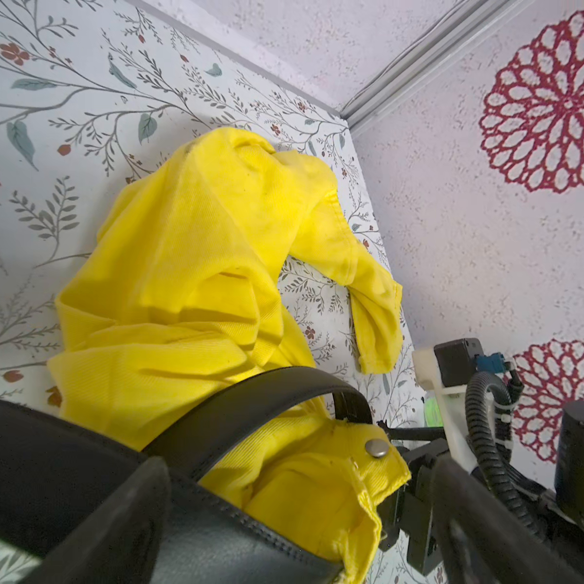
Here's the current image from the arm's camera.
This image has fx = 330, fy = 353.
Q1. How far should the hand move laterally to line up with the strap at (234,412)?
A1. Centering the tool tip on the strap at (234,412) calls for a sideways translation of 3.7cm left.

Q2. Please say whether the silver button at (377,447) lies to the right of the robot's hand. (yes/no)
A2. yes

